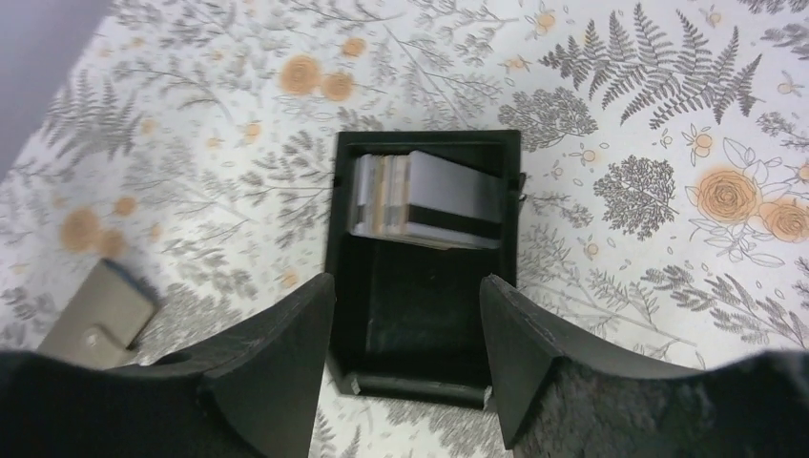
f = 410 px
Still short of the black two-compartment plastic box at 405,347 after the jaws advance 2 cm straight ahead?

yes

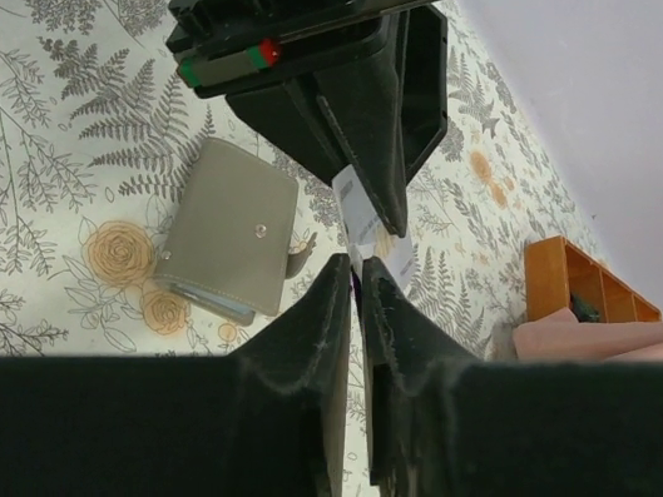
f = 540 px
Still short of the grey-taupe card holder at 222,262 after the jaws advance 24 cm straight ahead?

no

